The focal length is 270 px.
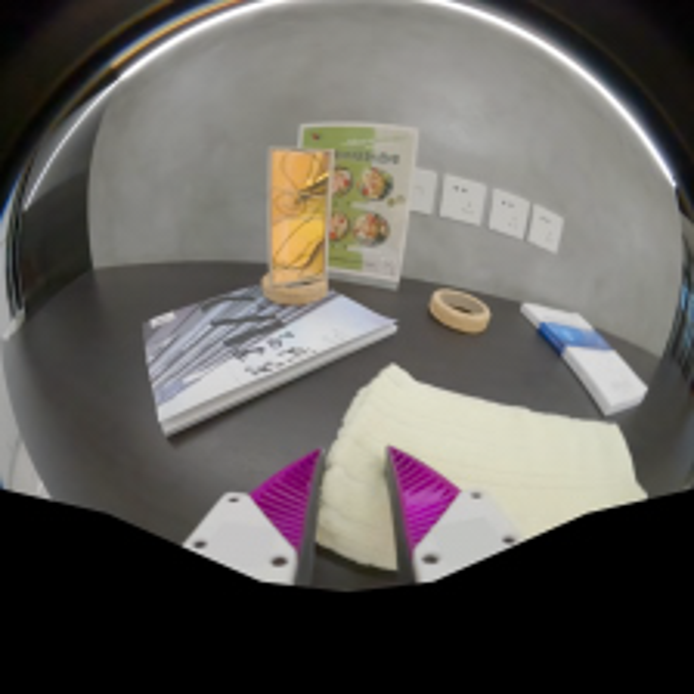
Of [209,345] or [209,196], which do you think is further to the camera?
[209,196]

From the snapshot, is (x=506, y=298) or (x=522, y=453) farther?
(x=506, y=298)

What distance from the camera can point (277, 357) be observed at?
11.23 inches

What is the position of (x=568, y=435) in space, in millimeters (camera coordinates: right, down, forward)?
(242, 97, 206)

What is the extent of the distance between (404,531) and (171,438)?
20.8 cm

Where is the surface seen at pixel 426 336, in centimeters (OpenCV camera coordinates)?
(11.0, -1.4, 37.0)

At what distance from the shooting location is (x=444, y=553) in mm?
62

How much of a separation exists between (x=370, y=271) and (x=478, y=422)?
1.176 ft

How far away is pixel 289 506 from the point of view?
95mm

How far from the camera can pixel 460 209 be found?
452 mm

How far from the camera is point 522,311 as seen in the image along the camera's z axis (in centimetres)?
48.4

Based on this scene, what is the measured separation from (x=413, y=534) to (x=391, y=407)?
0.168 metres

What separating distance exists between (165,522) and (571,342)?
1.970 ft

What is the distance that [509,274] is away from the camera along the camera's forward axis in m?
0.502

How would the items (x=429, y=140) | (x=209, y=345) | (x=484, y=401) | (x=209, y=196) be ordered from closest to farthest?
(x=484, y=401)
(x=209, y=345)
(x=429, y=140)
(x=209, y=196)

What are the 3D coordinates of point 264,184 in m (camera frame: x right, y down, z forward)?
(-0.174, -0.341, 0.478)

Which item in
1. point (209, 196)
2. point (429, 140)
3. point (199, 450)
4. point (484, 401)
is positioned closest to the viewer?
point (199, 450)

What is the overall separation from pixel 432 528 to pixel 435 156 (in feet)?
1.825

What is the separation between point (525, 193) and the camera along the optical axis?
0.398m

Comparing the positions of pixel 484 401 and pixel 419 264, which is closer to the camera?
pixel 484 401

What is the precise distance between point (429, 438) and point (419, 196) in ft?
1.458

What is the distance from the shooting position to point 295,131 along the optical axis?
0.408m

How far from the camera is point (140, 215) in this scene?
0.529 m
